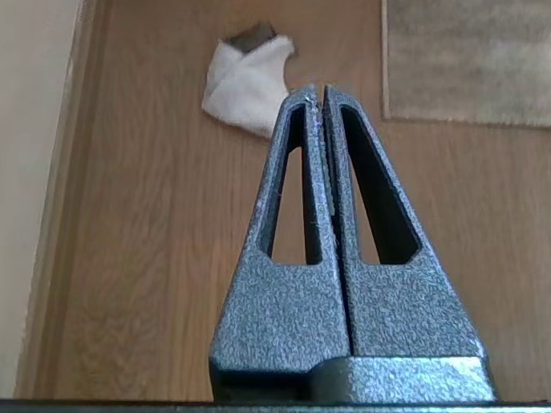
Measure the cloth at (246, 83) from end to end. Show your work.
True size ≈ 14.7 cm
Endpoints: (232, 126), (267, 22)
Size in the image = √((267 − 232)² + (126 − 22)²) = 110 px
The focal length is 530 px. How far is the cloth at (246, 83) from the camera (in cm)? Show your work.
Depth = focal length × true size / size in the image = 530 × 14.7 / 110 = 70.8 cm
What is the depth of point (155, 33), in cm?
75.6
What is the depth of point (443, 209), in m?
0.70
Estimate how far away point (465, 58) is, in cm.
74.6
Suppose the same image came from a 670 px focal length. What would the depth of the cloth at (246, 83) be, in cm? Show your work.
Depth = focal length × true size / size in the image = 670 × 14.7 / 110 = 89.5 cm
